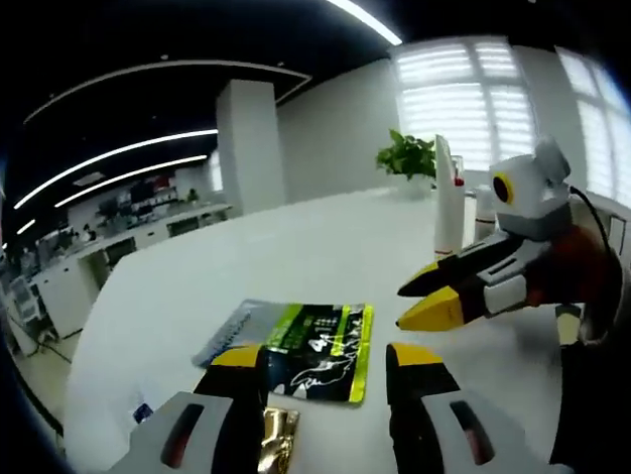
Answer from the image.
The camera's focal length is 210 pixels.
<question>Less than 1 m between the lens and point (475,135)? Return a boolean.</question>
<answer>False</answer>
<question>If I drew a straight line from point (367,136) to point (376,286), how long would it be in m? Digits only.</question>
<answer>2.79</answer>
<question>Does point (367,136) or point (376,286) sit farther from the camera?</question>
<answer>point (367,136)</answer>
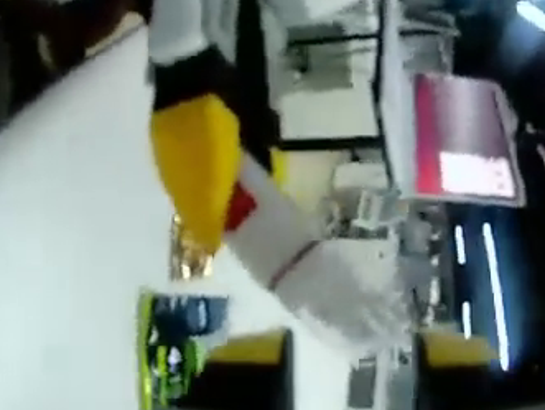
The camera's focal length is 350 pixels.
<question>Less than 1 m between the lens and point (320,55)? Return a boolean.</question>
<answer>False</answer>
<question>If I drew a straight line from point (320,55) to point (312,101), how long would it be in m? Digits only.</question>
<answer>0.29</answer>
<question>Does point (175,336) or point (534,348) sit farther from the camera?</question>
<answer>point (534,348)</answer>
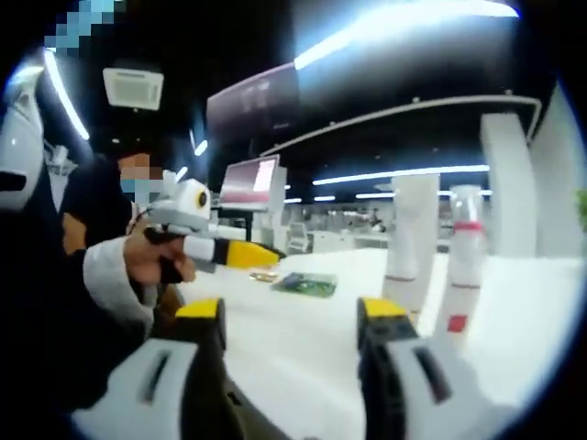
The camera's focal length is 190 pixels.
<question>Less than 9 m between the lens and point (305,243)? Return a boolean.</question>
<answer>True</answer>
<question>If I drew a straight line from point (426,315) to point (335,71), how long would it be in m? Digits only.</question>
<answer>2.70</answer>
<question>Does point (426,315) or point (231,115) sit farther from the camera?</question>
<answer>point (231,115)</answer>
